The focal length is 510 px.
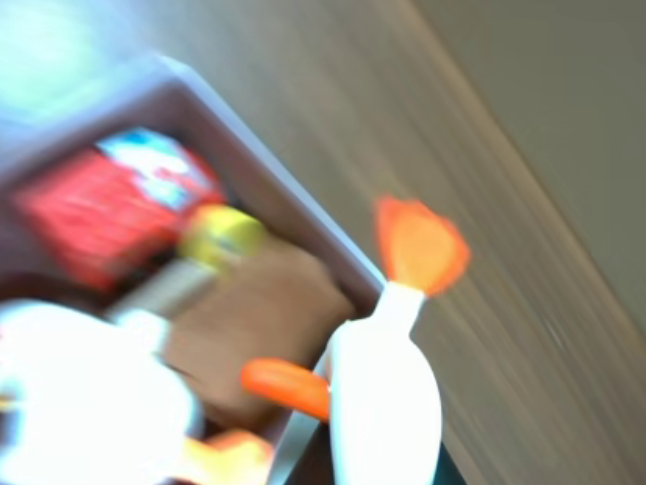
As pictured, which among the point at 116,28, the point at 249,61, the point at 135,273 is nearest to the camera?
the point at 135,273

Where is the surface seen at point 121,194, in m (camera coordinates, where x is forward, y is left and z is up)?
(0.273, 0.101, 0.025)

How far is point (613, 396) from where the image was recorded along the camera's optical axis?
1.450 feet

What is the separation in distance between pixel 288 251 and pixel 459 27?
0.999 ft

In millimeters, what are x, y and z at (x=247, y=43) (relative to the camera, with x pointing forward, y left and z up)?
(412, 58, 159)

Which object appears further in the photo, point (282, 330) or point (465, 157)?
point (465, 157)

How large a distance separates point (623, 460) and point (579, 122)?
30.5 cm

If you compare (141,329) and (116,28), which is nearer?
(141,329)

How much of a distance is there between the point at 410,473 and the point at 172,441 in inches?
8.00

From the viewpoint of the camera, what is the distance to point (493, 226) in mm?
448

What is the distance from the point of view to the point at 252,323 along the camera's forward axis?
26.6 cm

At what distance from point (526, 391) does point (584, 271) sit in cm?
14.6

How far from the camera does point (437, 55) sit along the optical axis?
1.594 ft

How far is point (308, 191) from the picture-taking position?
15.46 inches

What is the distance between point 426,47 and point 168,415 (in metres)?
0.40

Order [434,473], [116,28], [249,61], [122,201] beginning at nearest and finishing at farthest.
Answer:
[434,473] → [122,201] → [116,28] → [249,61]

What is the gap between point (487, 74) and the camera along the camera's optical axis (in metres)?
0.47

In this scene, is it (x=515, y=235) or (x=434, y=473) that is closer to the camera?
(x=434, y=473)

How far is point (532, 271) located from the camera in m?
0.45

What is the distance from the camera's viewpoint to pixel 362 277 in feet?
0.96

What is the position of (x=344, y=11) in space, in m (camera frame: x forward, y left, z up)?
(0.458, -0.021, 0.210)

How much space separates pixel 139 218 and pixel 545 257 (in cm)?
35.8

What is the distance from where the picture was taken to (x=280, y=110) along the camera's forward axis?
0.40 metres
